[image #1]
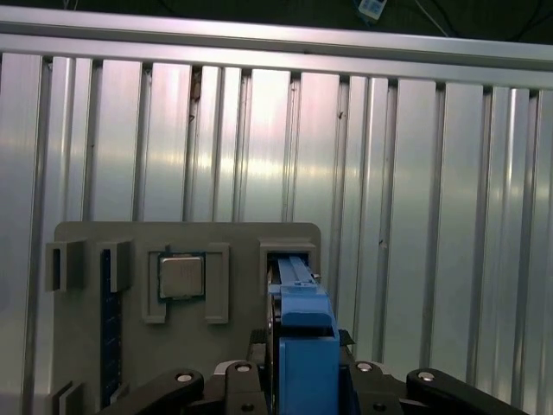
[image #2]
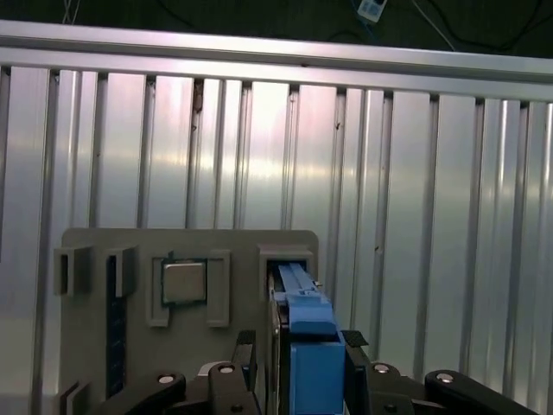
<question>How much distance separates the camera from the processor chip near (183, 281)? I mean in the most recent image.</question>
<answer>10.5 inches</answer>
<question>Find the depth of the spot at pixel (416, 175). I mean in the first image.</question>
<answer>11.0 inches</answer>
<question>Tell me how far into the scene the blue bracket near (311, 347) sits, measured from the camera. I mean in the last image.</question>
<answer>4.9 inches</answer>
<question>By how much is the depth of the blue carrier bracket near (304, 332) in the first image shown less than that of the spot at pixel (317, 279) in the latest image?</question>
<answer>6.2 inches</answer>
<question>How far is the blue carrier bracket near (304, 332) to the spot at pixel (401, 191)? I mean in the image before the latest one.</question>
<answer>7.4 inches</answer>
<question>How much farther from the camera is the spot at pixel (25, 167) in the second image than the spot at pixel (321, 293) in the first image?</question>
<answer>5.5 inches</answer>
